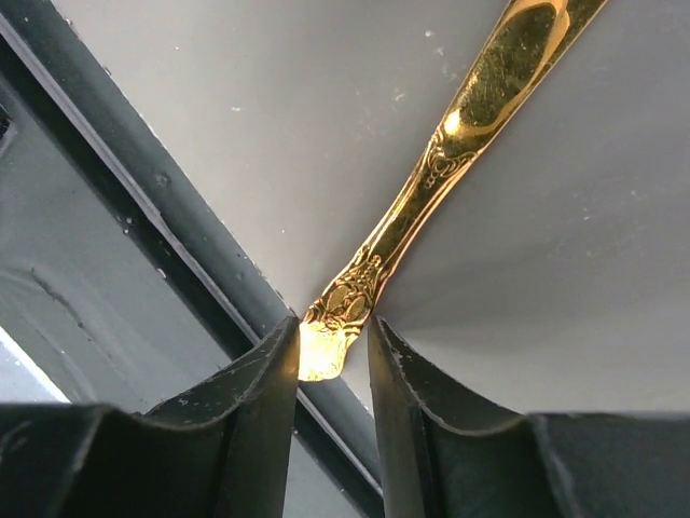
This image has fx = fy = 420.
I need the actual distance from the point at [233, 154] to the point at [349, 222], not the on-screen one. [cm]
I get 4.4cm.

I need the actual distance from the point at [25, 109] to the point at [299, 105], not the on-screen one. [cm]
I get 10.9cm.

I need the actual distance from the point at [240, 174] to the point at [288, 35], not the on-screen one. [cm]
I get 4.5cm.

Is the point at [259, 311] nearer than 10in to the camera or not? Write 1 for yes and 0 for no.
1

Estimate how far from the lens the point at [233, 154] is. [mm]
136mm or so.

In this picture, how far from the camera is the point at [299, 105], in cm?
It's about 12.2cm away.

